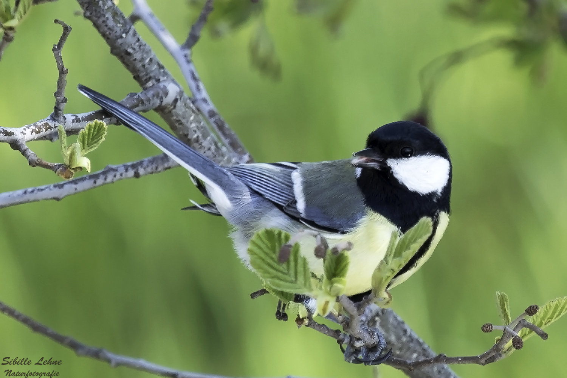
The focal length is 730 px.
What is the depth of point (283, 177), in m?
0.248
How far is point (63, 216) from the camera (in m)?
0.310
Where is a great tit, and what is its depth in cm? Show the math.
Pixel: (325, 192)
Opposite edges: (78, 87), (446, 212)
Span in the image = √((446 - 78)² + (212 - 87)²) = 389 px
Real span ≈ 12.0 cm
Distance = focal length × real span / span in the image = 730 × 12.0 / 389 = 22.5 cm
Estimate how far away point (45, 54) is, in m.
0.314
